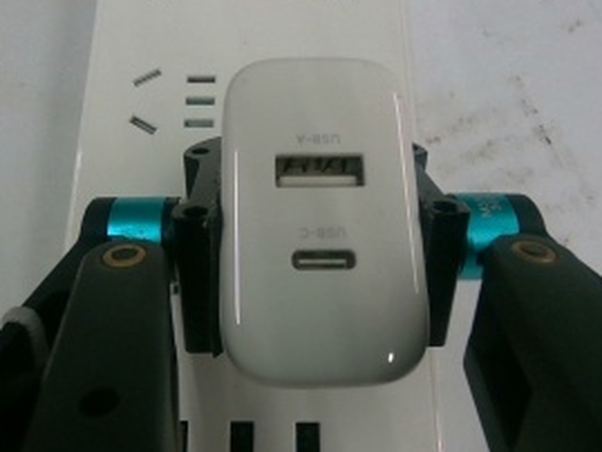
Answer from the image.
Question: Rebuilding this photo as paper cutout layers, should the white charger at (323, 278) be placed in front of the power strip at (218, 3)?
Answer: yes

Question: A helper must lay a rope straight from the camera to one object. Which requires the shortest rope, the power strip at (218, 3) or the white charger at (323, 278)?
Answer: the white charger

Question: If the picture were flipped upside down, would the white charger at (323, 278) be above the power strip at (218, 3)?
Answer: yes

